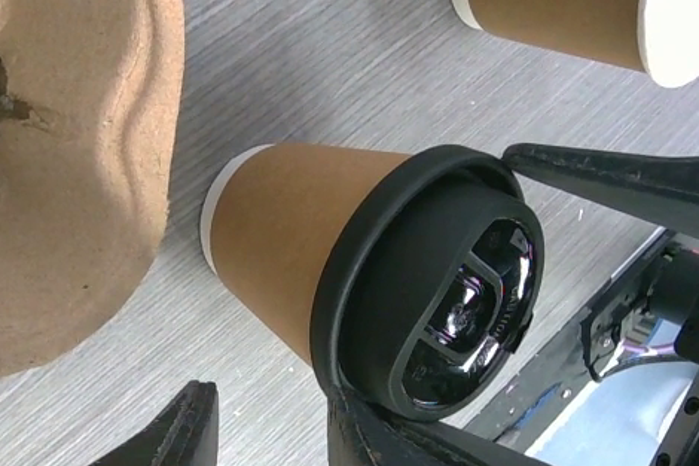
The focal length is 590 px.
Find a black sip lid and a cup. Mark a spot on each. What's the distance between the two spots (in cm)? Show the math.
Black sip lid: pixel (439, 252), depth ≈ 14.7 cm
Cup: pixel (661, 20), depth ≈ 18.8 cm
Offset in the image plane ≈ 11.6 cm
Depth offset = 18.8 - 14.7 = 4.1 cm
Straight-line distance = √(offset in the image plane² + depth offset²) = √(11.6² + 4.1²) = 12.3 cm
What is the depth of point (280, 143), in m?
0.23
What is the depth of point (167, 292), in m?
0.23
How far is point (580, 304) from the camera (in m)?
0.47
